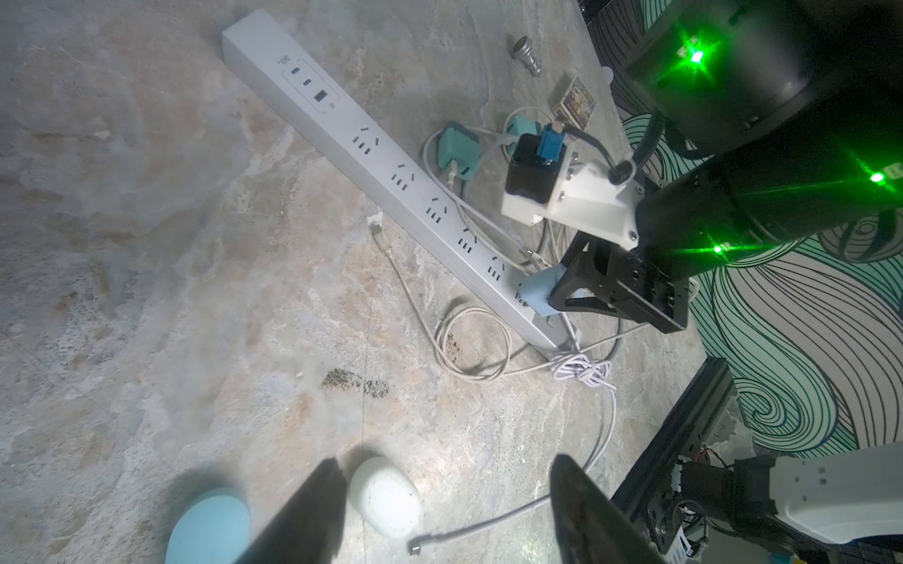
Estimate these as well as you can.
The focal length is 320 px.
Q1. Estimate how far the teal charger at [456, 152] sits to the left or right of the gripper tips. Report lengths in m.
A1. Right by 0.012 m.

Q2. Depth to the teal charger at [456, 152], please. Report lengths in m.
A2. 0.336 m.

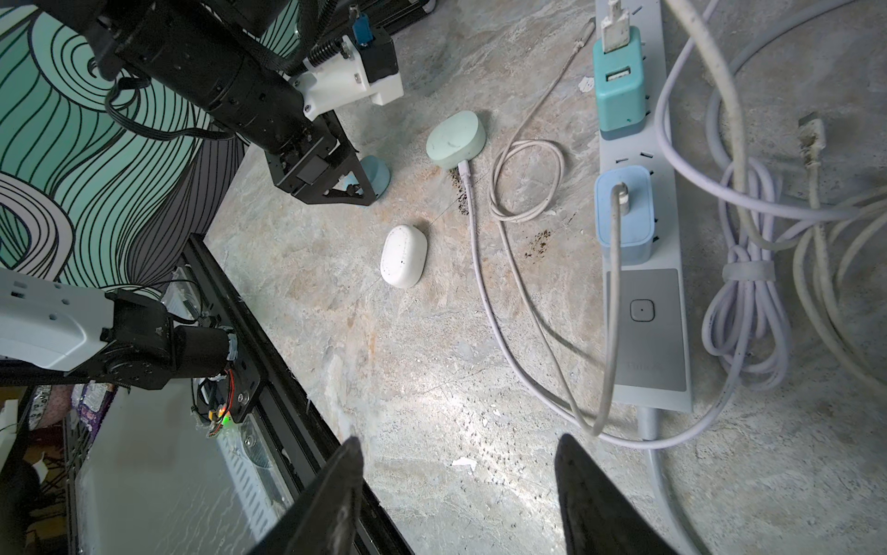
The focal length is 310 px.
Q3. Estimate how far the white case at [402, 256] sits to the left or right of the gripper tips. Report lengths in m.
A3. Left by 0.049 m.

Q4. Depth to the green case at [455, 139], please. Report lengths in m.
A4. 0.298 m.

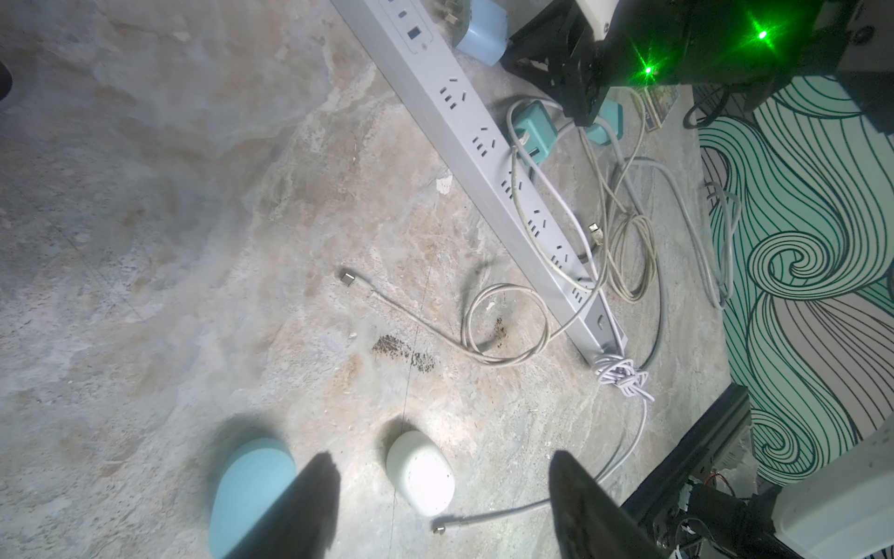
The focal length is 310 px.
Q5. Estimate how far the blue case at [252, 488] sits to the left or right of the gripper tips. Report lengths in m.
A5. Left by 0.112 m.

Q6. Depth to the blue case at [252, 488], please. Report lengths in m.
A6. 0.185 m.

